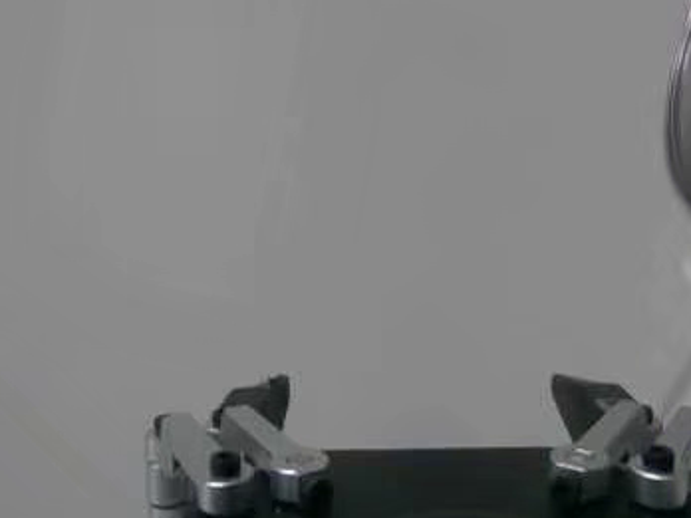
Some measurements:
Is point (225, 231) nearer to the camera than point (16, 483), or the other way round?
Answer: point (225, 231)
